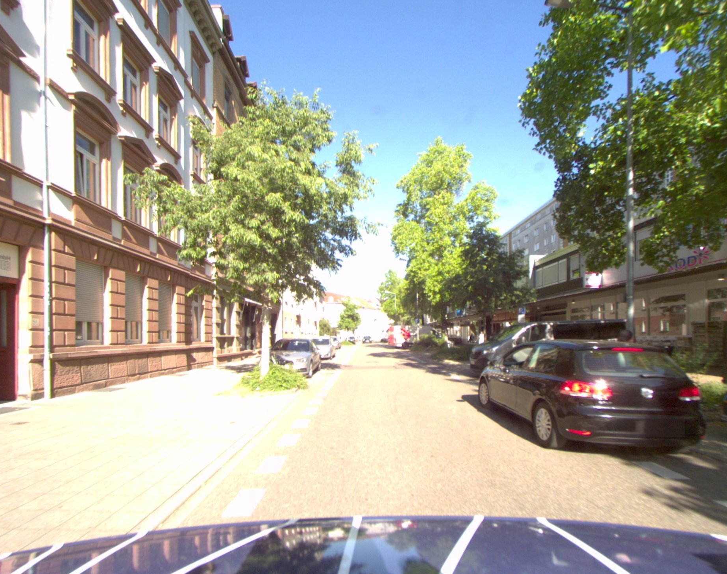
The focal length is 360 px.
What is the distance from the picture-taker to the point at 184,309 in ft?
47.4

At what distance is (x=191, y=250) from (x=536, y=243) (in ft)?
245

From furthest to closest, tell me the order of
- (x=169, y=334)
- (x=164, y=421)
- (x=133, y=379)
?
1. (x=169, y=334)
2. (x=133, y=379)
3. (x=164, y=421)

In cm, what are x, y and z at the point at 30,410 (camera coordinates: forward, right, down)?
(726, -713, 263)

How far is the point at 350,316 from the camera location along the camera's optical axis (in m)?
58.9

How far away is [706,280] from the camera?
46.8ft

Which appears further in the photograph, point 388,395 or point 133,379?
point 133,379

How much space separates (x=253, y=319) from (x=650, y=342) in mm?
22251

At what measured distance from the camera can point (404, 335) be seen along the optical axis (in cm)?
3816

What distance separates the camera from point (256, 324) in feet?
81.0

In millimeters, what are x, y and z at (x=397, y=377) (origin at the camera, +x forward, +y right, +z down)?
(13210, 1269, 3415)

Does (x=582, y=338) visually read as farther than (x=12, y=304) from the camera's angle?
Yes

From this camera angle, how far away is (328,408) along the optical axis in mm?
7910

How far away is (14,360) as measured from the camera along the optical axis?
7592mm

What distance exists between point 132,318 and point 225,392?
4507 millimetres

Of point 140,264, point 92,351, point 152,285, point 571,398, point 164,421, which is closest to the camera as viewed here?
point 571,398

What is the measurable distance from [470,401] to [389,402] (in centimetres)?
204

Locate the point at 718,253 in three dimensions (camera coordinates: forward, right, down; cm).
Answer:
(1110, 1059, -94)

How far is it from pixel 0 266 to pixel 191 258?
3.68m

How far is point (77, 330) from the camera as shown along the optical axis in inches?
365

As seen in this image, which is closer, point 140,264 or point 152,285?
point 140,264

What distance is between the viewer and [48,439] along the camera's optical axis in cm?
527

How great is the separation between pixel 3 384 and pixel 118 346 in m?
2.97
